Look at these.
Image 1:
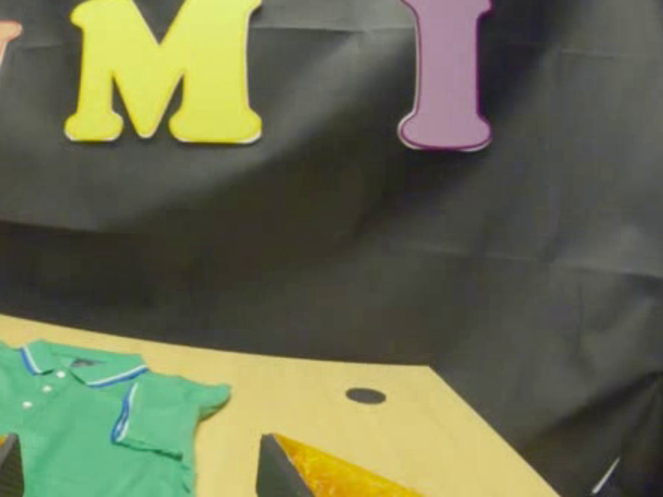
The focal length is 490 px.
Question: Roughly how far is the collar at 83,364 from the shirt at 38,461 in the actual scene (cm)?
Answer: I'd say 22.2 centimeters.

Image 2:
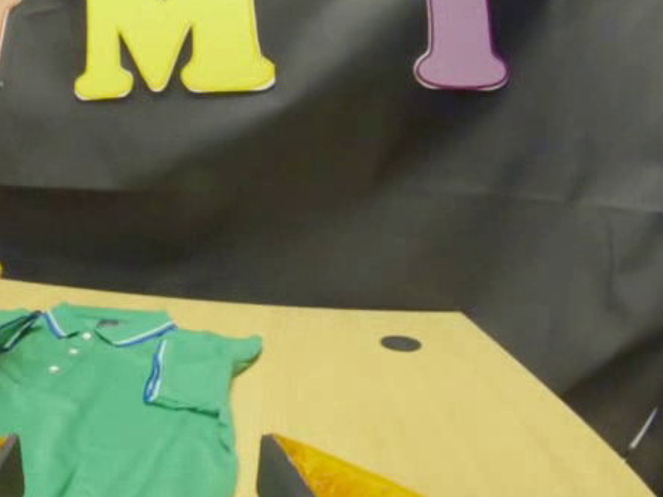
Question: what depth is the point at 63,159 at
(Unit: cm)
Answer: 67.2 centimeters.

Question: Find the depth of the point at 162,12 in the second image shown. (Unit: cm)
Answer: The camera is 63.6 centimeters from the point at 162,12 in the second image shown.

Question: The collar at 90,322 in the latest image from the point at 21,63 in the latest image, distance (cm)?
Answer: I get 54.7 centimeters.

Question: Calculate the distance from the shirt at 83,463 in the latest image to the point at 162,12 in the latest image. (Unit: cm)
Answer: Approximately 70.9 centimeters.

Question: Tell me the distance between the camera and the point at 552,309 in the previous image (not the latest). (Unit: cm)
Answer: The point at 552,309 in the previous image (not the latest) sits about 70.0 centimeters away.

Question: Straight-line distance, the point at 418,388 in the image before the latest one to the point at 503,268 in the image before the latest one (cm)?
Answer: 23.9 centimeters

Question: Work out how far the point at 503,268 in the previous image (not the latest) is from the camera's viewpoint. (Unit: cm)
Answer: Somewhere near 71.3 centimeters.

